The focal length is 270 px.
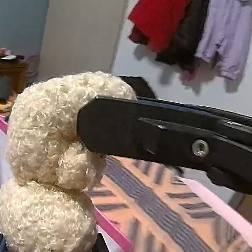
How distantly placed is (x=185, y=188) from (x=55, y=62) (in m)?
1.99

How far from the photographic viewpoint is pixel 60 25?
6.881ft

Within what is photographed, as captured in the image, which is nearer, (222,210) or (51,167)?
(51,167)

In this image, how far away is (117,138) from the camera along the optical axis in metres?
0.09

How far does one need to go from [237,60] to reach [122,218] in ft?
3.93

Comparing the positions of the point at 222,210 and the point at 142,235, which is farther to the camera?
the point at 222,210

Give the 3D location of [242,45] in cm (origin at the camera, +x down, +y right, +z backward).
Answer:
(-43.1, 62.5, -125.6)

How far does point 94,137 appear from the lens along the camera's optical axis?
9.1cm

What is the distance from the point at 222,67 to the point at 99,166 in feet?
4.48

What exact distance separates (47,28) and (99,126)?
2.38 m

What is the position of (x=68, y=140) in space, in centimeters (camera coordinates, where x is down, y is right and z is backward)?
(0.5, -2.1, -9.5)

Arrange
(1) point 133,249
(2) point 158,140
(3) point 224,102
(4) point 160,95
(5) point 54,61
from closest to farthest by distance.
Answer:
(2) point 158,140, (1) point 133,249, (3) point 224,102, (4) point 160,95, (5) point 54,61

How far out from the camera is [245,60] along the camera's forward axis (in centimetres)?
130.9

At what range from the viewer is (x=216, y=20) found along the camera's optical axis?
4.164 feet

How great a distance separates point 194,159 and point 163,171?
0.45 meters

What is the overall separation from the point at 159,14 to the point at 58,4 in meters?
1.07

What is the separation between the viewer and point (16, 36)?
2082 mm

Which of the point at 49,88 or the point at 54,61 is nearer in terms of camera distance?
the point at 49,88

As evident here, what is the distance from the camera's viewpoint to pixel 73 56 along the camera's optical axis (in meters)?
2.08

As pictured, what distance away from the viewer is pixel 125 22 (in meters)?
1.73

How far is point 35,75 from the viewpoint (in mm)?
2402

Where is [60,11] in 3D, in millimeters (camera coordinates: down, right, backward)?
(-987, -482, -2059)

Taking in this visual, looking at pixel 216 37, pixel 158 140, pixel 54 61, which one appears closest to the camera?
pixel 158 140
